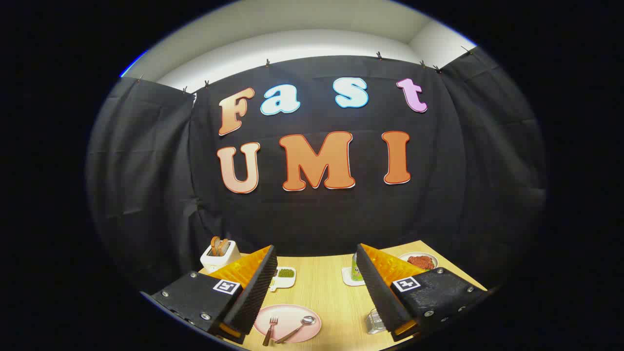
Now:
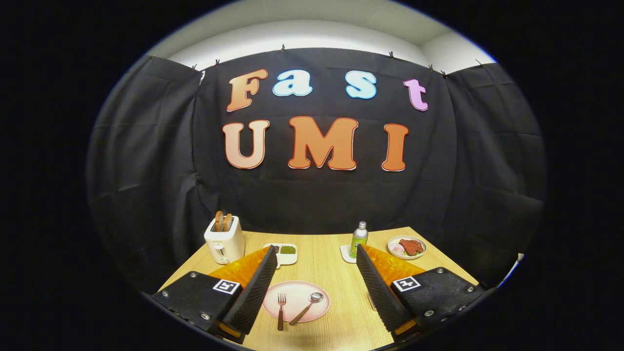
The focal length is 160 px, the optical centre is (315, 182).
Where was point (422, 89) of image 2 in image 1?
[418, 89]
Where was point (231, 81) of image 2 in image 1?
[220, 103]
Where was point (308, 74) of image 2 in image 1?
[294, 88]
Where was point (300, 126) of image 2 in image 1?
[290, 145]
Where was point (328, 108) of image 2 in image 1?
[319, 123]
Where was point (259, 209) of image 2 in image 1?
[260, 232]
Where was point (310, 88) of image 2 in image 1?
[298, 103]
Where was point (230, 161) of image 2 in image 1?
[227, 186]
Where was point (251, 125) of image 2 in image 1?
[243, 148]
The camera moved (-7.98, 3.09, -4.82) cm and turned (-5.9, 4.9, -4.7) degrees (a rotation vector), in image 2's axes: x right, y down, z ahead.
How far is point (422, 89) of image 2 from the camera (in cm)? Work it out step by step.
Same point in image 1: (418, 89)
Lens distortion: too large to triangulate
Depth by eye ≈ 68.1 cm
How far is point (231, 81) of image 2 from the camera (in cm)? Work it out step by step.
Same point in image 1: (220, 103)
Lens distortion: too large to triangulate
Depth by eye ≈ 68.3 cm
